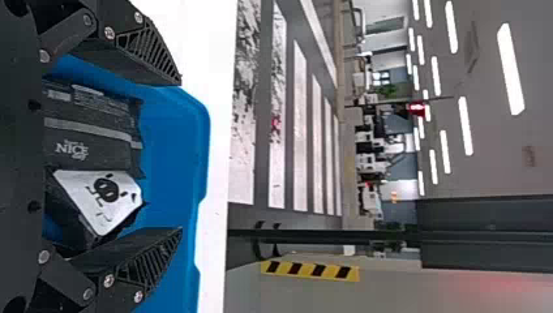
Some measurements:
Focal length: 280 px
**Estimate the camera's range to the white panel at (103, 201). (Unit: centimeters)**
roughly 25.2 cm

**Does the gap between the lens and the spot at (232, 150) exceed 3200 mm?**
nope

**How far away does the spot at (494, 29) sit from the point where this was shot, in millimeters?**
roughly 3994 mm

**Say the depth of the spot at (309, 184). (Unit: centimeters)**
roughly 405.3 cm

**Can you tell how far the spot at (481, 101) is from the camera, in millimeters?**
roughly 4424 mm

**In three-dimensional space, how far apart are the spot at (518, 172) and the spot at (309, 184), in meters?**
roughly 2.587 m

